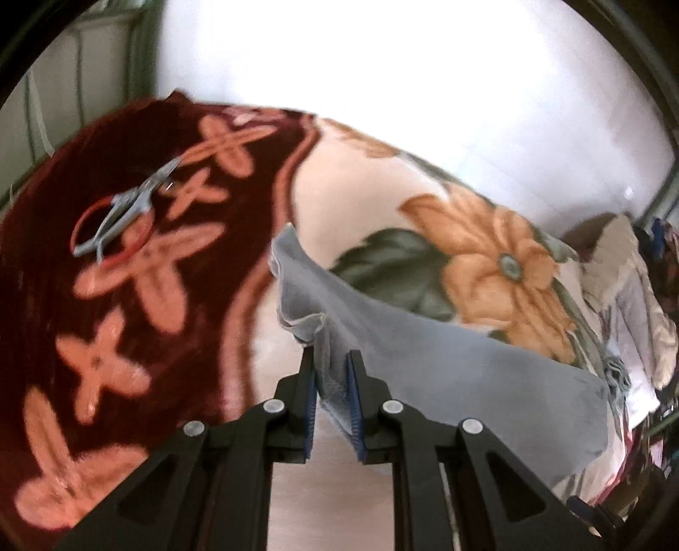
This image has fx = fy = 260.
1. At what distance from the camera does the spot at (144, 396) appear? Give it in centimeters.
14.9
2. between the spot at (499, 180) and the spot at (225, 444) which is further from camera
spot at (499, 180)
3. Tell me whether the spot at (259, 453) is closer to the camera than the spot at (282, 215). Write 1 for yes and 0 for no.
1
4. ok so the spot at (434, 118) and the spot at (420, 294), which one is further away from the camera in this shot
spot at (434, 118)
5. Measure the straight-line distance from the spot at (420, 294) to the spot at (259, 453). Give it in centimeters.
28.5
